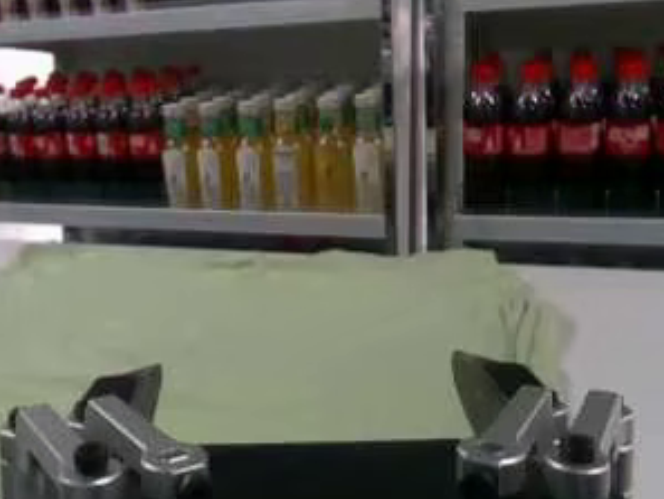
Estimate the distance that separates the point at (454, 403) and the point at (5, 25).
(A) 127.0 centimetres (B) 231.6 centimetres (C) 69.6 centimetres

A

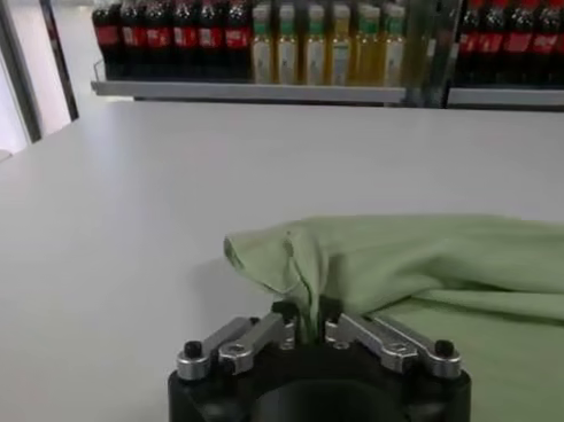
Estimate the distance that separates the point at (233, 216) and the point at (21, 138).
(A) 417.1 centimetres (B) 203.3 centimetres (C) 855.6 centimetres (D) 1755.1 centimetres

B

